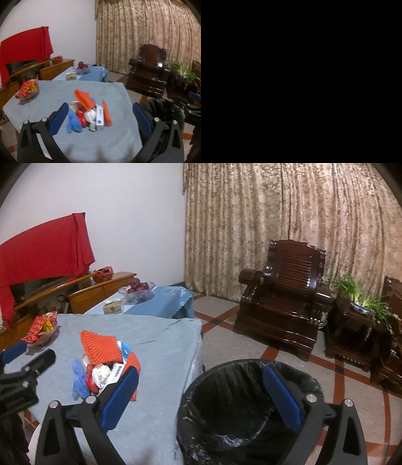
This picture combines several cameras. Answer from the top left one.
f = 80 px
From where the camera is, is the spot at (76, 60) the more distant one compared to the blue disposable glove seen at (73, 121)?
Yep
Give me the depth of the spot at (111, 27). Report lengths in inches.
In camera coordinates, the spot at (111, 27) has a depth of 78.7 inches.
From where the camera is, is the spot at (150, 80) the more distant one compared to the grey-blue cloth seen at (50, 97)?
Yep
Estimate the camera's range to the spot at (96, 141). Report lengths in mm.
The spot at (96, 141) is at a depth of 251 millimeters.
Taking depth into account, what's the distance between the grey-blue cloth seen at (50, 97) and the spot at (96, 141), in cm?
The Euclidean distance from the grey-blue cloth seen at (50, 97) to the spot at (96, 141) measures 47.6 centimeters.
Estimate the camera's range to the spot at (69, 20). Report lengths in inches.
The z-distance from the camera to the spot at (69, 20) is 56.5 inches.
